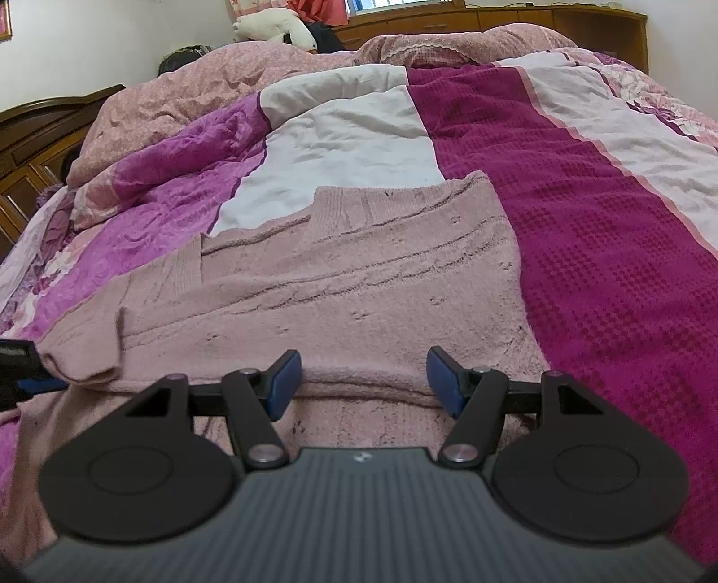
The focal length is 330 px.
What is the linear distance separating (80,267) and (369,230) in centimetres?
57.2

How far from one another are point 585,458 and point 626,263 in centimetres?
18.9

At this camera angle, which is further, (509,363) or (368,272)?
(368,272)

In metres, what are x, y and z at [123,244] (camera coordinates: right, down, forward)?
(-0.412, -0.057, 0.460)

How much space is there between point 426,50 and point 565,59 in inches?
12.23

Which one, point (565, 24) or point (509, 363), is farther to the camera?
point (565, 24)

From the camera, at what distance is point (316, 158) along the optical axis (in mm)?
458

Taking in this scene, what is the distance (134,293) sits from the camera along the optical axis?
0.990 ft

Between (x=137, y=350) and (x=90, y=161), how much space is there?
0.772m

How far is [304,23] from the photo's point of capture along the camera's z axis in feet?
5.656

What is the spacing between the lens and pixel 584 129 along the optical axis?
0.320 metres

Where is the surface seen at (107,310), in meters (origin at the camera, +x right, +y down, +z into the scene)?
(-0.282, 0.036, 0.285)

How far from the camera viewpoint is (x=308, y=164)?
0.435 meters

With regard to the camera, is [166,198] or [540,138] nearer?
[540,138]

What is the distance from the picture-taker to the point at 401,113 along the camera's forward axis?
46.7 cm

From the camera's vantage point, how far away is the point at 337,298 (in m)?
0.218

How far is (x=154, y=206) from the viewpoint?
0.535m

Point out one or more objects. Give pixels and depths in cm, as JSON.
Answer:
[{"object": "bedspread", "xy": [605, 269], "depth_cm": 17.6}, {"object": "sweater", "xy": [359, 274], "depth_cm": 23.2}]
